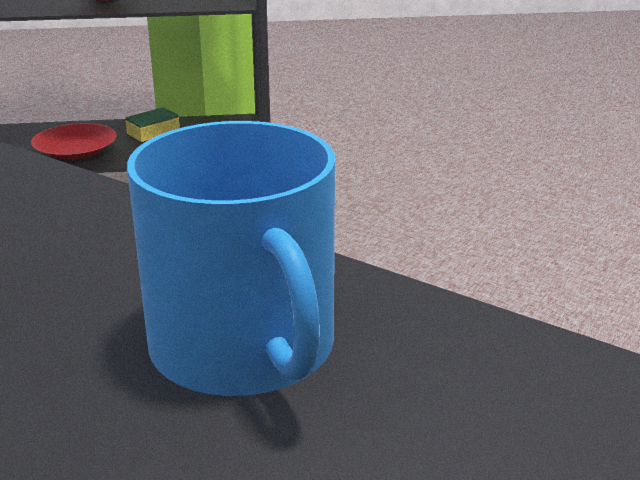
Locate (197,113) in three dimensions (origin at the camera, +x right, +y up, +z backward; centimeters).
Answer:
(-26.6, 27.5, -190.5)

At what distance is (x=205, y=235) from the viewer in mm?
347

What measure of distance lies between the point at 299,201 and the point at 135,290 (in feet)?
0.482

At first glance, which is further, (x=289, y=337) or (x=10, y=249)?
(x=10, y=249)

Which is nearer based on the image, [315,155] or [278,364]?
[278,364]

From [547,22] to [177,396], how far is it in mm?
3367

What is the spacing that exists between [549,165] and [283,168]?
1.934 m

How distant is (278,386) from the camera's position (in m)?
0.388

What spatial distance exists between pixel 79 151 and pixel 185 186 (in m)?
1.257

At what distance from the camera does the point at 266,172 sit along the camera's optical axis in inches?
16.75

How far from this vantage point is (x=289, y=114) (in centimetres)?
257.6

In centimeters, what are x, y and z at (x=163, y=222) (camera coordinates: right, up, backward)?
(-6.3, 0.7, -35.2)

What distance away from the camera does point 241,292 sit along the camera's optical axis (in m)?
0.360

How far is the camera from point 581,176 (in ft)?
7.186

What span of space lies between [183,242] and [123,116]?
2301 mm

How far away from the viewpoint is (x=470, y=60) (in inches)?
119.55

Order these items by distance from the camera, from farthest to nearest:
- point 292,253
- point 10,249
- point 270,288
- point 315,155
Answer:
point 10,249, point 315,155, point 270,288, point 292,253

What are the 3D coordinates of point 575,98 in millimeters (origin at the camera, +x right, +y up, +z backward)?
(785, 435, -2695)

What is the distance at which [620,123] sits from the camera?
250.9 cm

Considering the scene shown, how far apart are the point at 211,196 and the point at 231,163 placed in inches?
0.77

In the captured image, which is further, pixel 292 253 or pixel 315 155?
pixel 315 155

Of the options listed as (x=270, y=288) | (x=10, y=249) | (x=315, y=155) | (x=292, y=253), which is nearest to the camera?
(x=292, y=253)

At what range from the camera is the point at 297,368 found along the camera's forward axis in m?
0.346
